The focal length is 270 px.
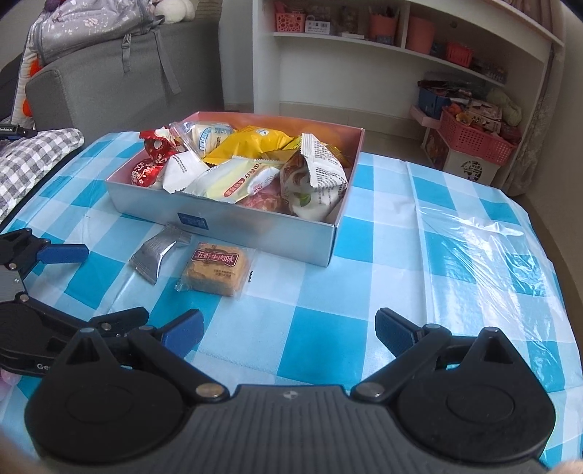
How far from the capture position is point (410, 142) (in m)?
1.121

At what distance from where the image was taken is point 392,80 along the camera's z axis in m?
0.967

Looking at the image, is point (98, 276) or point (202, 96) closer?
point (98, 276)

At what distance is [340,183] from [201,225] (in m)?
0.124

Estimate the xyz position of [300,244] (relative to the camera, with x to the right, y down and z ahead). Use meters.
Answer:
(0.008, -0.003, 0.209)

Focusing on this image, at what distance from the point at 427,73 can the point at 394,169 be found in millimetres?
981

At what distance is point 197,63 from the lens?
764 mm

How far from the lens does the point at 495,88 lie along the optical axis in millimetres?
675

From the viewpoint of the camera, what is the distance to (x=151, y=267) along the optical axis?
20.9 cm

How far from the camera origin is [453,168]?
2.767 feet

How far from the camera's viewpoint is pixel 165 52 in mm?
564

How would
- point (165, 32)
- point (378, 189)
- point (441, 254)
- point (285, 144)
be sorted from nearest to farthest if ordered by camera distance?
point (441, 254), point (378, 189), point (285, 144), point (165, 32)

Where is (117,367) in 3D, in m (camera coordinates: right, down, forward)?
(-0.046, 0.032, 0.057)

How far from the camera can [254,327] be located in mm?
183

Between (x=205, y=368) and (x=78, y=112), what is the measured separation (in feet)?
1.858

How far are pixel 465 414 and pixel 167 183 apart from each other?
0.240 meters

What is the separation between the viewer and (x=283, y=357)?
169 millimetres

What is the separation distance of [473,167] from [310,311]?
97.9cm

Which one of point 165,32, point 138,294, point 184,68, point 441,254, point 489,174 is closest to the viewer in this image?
point 138,294

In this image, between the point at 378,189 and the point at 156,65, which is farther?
the point at 156,65

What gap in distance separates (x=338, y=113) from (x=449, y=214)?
103.7cm

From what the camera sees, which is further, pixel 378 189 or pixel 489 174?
pixel 489 174

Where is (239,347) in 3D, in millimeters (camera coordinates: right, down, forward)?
(-34, 67, 173)
